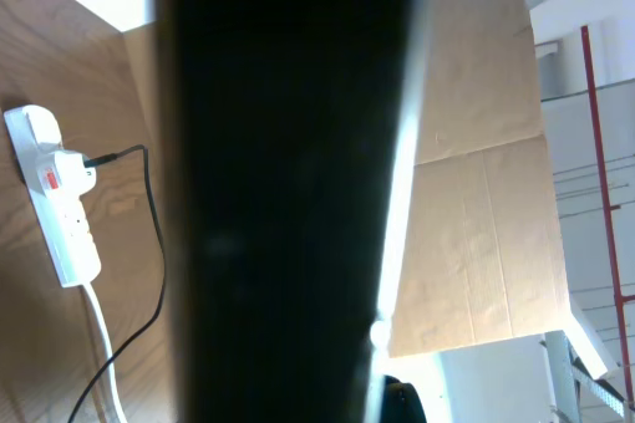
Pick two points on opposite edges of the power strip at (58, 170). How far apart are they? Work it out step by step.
True span ≈ 20.1 cm
Opposite edges: (37, 106), (94, 278)
Span in the image = sqrt((94 - 37)^2 + (278 - 106)^2) = 181 px
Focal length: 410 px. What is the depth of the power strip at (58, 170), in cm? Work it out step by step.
Distance = focal length * true span / span in the image = 410 * 20.1 / 181 = 45.5 cm
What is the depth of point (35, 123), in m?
0.428
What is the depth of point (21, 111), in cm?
42.1
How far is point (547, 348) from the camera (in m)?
3.303
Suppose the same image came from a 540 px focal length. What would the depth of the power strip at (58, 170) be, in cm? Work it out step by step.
Distance = focal length * true span / span in the image = 540 * 20.1 / 181 = 60.0 cm
